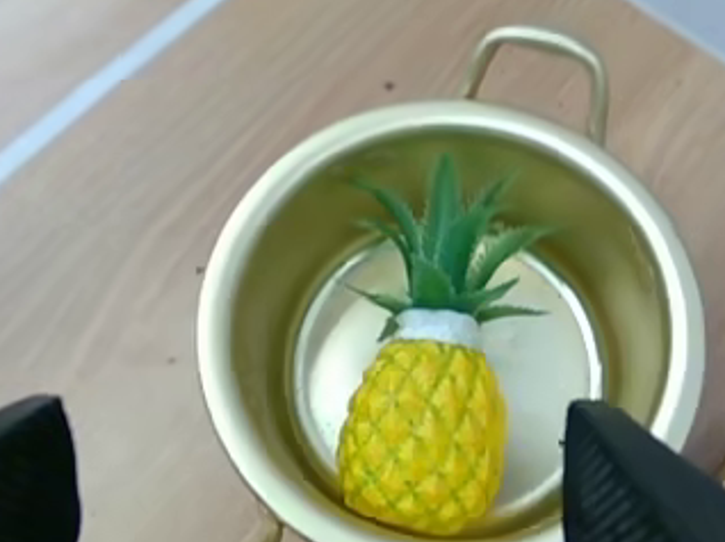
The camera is 34.6 cm above the table.
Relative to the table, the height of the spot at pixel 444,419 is 6.4 cm.
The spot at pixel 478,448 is 5.9 cm above the table.
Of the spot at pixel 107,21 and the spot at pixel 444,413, the spot at pixel 107,21 is lower.
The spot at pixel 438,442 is 6.5 cm above the table.
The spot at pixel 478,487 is 5.8 cm above the table.
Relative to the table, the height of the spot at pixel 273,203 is 7.0 cm.
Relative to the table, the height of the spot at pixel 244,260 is 6.9 cm.
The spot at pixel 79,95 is 0.0 cm above the table.
